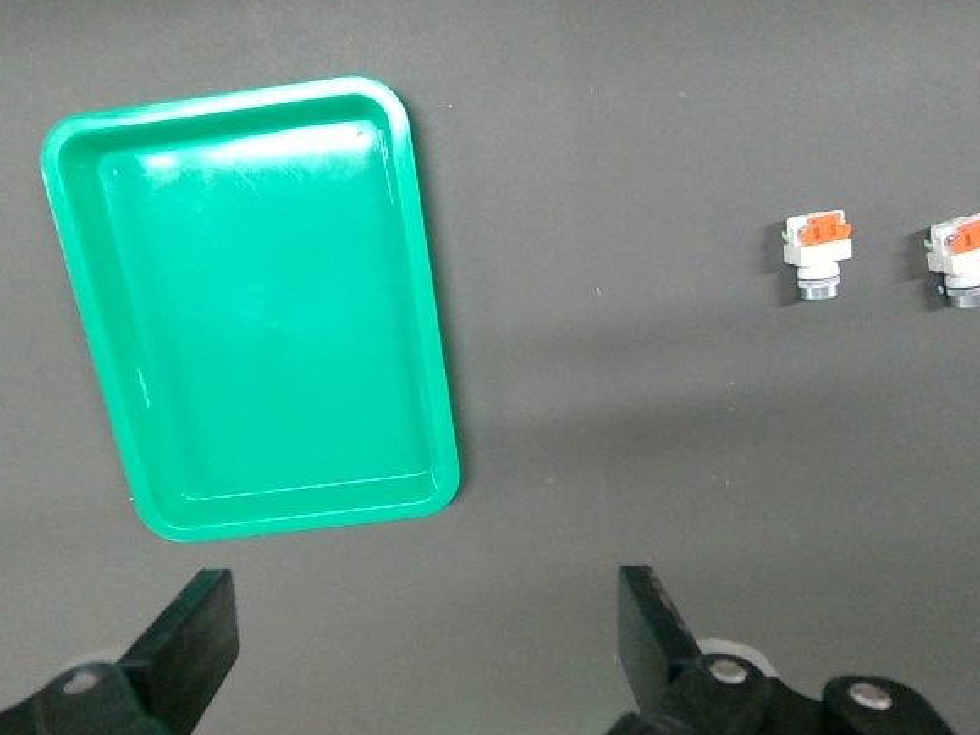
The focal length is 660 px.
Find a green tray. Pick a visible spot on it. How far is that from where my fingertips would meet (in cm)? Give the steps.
Where the fingertips would meet: at (429, 611), depth ≈ 16.4 cm
Green tray: at (246, 249), depth ≈ 50.1 cm
Forward = object depth - fingertip depth = 50.1 - 16.4 = 33.7 cm
Right of the fingertips ≈ -16.1 cm
Down from the fingertips ≈ -14.9 cm
Total distance = sqrt(forward^2 + right^2 + down^2) = sqrt(33.7^2 + (-16.1)^2 + (-14.9)^2) = 40.2 cm
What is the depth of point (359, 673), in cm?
59.8
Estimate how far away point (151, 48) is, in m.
0.47
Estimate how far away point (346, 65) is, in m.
0.47
